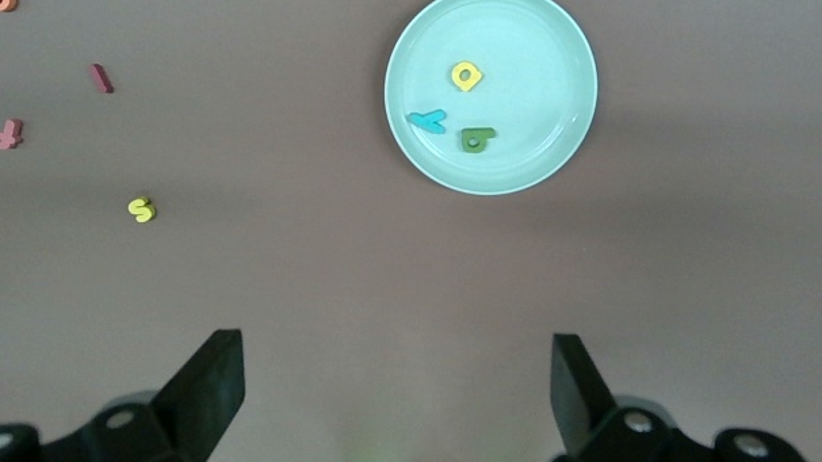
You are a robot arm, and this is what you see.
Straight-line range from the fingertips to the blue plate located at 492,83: 0.370 m.
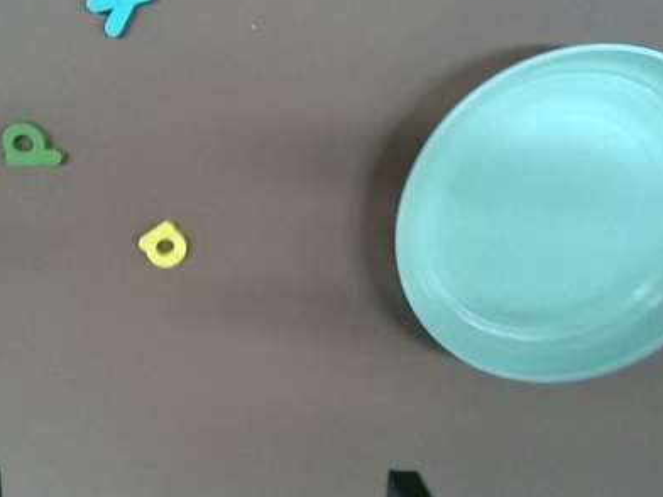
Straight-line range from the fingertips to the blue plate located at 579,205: 0.312 m.
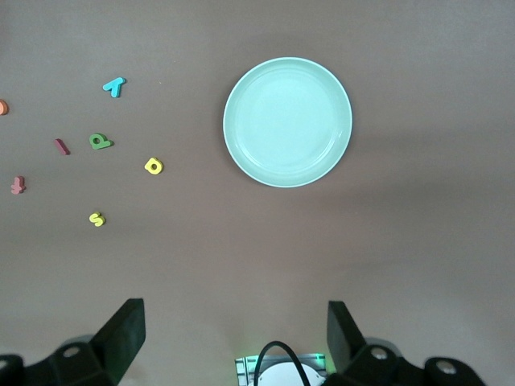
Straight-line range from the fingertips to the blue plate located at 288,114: 0.382 m.
